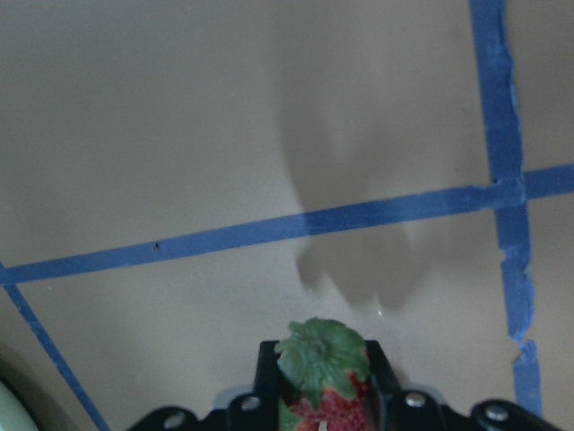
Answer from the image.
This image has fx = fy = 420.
Of the surface at (187, 284) and the surface at (378, 188), which sits deeper in the scene? Answer: surface at (187, 284)
Depth-wise, the surface at (481, 211) or the surface at (60, 266): which comes first? Answer: surface at (481, 211)
Checking: how far is the surface at (198, 189) from my camera right now (millimetres)? Leave out the unit. Answer: 163
What's the length of the vector from the surface at (198, 189) to the surface at (478, 298) (millimetres)? Leave out the unit. Answer: 113
